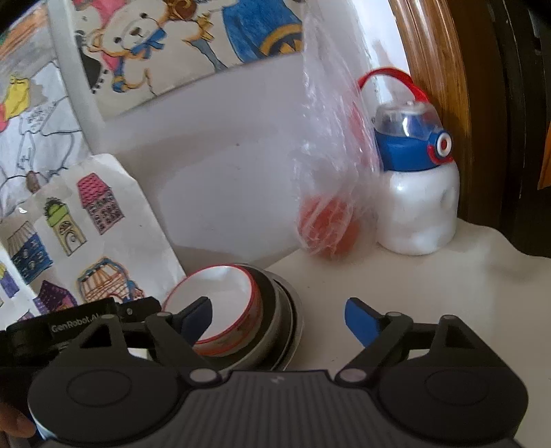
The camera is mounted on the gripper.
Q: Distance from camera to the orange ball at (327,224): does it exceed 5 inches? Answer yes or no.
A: Yes
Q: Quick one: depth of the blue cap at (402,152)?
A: 7.9 inches
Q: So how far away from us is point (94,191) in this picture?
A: 8.0 inches
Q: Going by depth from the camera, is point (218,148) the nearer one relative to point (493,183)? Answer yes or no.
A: Yes
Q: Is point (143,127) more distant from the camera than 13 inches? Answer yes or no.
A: No
